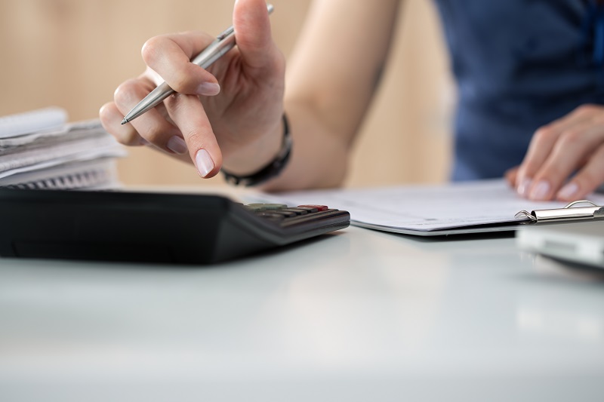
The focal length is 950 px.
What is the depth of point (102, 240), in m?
0.574
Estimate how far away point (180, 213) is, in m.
0.546
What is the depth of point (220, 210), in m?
0.546
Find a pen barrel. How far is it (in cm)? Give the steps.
Position in the image: (150, 101)
Endpoints: (125, 119), (169, 87)
Apparent size = √((169 - 125)² + (119 - 87)²) = 54 px
Real size ≈ 4.0 cm
Depth = focal length · real size / apparent size = 950 · 4.0 / 54 = 70.4 cm
